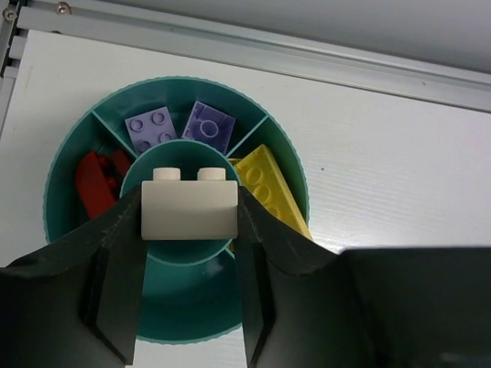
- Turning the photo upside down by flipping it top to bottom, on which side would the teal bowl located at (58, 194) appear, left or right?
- left
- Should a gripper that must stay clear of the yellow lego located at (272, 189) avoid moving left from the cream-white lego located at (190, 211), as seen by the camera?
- no
